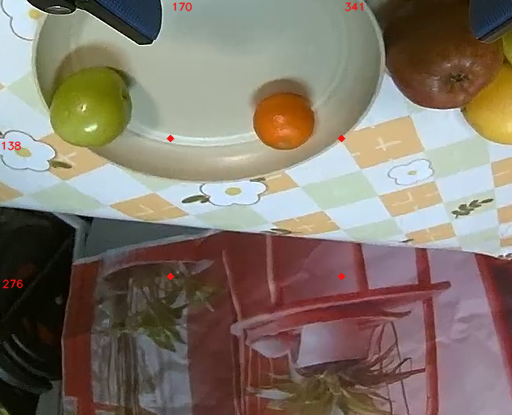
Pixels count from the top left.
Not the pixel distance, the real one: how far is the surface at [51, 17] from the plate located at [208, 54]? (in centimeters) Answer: About 9.4 cm.
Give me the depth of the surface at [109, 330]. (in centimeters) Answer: Close to 113.0 cm.
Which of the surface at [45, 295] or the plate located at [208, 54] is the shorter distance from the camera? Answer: The nearer one is the plate located at [208, 54].
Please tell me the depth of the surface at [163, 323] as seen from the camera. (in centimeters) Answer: The surface at [163, 323] sits about 108.4 cm away.
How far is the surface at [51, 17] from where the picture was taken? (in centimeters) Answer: It's about 20.2 cm away.
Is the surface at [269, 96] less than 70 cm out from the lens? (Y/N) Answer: Y
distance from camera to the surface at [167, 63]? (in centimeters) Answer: I'd estimate 26.4 cm.
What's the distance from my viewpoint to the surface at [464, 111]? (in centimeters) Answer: Approximately 28.5 cm.
